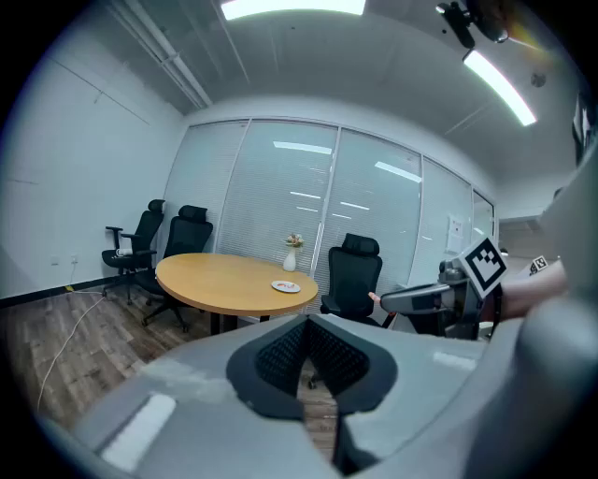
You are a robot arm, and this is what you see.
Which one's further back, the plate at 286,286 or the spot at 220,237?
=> spot at 220,237
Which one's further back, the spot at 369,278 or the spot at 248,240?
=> spot at 248,240
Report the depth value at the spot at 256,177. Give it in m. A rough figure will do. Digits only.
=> 1.4
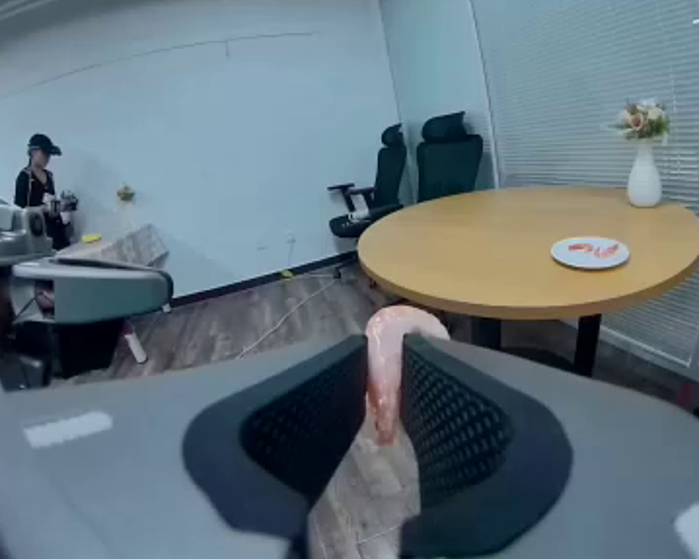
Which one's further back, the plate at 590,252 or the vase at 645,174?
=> vase
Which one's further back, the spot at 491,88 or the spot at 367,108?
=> spot at 367,108
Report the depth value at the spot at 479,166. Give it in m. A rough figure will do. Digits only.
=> 1.5
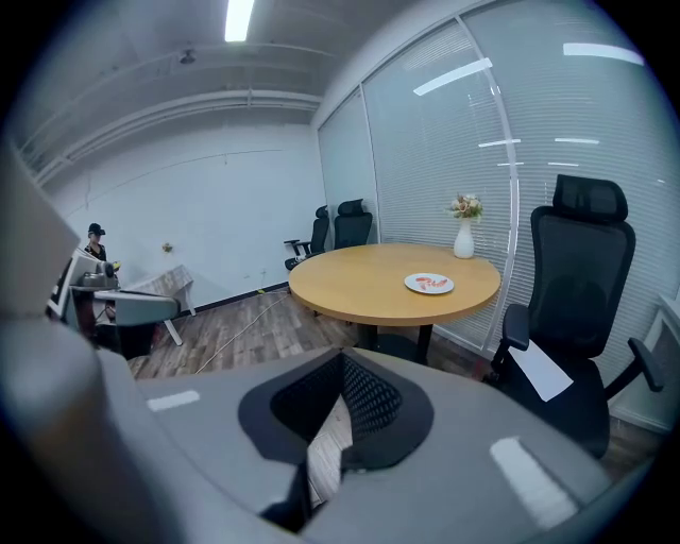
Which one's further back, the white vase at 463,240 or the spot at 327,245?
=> spot at 327,245
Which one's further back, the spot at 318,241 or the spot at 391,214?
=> spot at 318,241
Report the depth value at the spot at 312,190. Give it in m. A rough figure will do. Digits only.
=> 2.3
